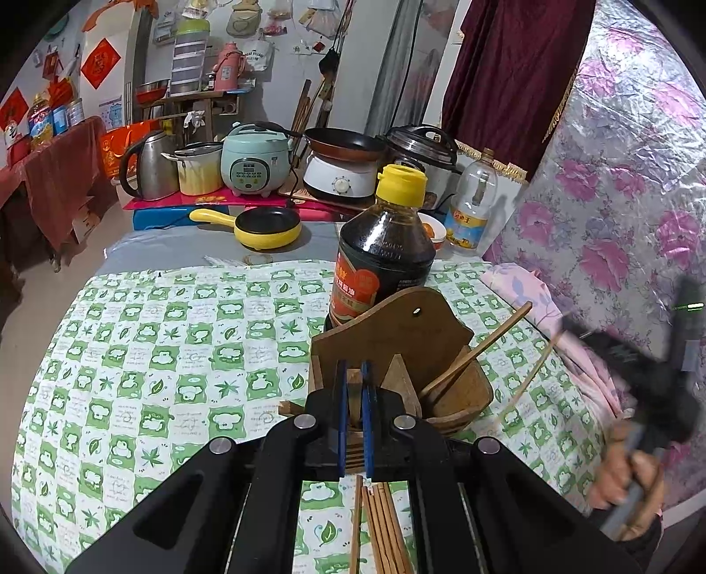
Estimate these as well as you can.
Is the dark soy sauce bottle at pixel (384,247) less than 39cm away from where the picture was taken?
yes
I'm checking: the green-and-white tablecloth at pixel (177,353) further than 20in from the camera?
no
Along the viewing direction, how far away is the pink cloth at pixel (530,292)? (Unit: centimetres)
50.5cm
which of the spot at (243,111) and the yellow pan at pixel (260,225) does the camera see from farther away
the spot at (243,111)
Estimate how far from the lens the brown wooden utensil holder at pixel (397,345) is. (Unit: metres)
0.211m
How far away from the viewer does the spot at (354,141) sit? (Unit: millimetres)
765mm
